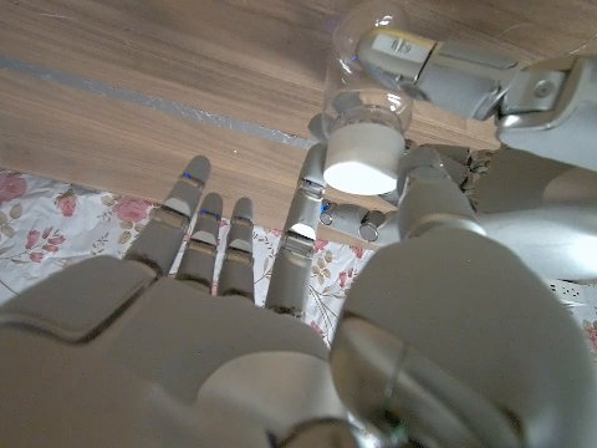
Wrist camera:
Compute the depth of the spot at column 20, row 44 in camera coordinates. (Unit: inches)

Roughly 9.0 inches.

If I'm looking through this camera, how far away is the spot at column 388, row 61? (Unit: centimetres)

15.3 centimetres, roughly.

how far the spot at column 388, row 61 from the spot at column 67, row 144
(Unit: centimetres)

About 42.0 centimetres, straight-line.

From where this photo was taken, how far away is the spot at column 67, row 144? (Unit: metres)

Depth: 0.353 metres.

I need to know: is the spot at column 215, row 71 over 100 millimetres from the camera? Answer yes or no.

yes

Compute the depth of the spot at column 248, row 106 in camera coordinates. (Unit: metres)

I'd say 0.286 metres.

